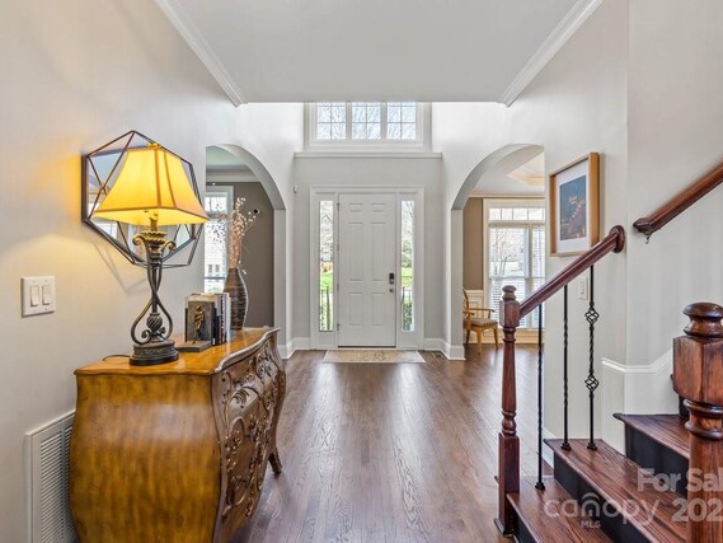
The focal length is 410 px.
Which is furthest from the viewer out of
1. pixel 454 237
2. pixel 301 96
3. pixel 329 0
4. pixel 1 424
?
pixel 454 237

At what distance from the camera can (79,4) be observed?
1453mm

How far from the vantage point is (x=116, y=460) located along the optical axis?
4.28ft

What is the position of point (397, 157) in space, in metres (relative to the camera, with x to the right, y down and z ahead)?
(0.50, -1.61, 5.76)

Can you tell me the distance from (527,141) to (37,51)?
9.15 ft

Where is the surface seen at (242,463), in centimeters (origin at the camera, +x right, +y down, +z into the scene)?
(-46, 74, 157)

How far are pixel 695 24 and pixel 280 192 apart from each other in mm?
3996

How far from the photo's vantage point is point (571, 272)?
1823mm

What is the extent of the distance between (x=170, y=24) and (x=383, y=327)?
14.6ft

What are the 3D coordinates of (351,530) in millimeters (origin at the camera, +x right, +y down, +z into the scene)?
(-46, 1187, 1870)

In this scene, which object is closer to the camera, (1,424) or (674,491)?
(1,424)

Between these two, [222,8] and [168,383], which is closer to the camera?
[168,383]

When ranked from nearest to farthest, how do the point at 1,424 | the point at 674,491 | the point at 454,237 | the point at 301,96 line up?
the point at 1,424 → the point at 674,491 → the point at 301,96 → the point at 454,237

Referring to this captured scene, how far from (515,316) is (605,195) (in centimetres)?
77

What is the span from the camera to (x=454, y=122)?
5064 mm

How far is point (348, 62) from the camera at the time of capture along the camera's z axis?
266cm

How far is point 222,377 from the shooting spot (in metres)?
1.46

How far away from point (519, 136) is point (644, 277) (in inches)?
65.9

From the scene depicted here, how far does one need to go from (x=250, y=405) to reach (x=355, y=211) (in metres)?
4.35

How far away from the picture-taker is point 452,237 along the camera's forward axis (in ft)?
17.3

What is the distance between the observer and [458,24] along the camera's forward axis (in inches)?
87.7

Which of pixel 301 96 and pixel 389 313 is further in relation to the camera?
pixel 389 313

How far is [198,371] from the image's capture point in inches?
52.7
